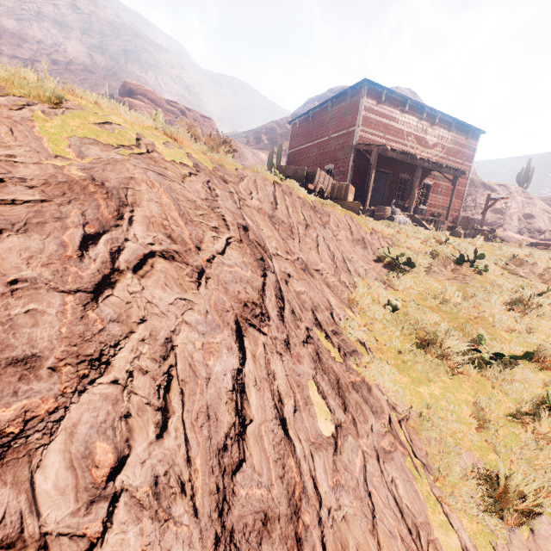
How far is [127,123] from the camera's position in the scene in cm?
419

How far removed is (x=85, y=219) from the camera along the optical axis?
5.88ft

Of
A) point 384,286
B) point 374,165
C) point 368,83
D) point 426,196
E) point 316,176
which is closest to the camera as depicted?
point 384,286

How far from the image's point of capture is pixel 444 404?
316cm

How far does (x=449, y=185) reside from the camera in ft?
59.7

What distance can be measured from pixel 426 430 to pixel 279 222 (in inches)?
147

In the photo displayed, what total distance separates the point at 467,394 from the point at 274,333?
2754mm

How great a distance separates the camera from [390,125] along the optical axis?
15.2 m

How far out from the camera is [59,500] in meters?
0.96

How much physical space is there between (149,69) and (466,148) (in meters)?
89.1

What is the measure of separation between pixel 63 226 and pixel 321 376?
230 centimetres

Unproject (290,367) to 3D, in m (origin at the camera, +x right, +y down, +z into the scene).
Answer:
(0.13, 0.78, 2.36)

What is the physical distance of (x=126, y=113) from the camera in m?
4.29

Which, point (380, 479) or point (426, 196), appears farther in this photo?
point (426, 196)

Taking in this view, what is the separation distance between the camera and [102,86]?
61875mm

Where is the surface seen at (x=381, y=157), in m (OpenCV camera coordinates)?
(5.95, -6.57, 15.41)

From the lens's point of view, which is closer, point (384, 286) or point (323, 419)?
point (323, 419)

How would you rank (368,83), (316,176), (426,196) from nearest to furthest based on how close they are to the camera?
(316,176) < (368,83) < (426,196)

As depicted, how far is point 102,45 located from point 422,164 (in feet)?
312

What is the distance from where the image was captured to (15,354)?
1.13 metres

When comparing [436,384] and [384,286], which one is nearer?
[436,384]

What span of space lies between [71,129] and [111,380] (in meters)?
2.77

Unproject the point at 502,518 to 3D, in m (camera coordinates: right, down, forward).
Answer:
(1.91, 2.04, 2.32)
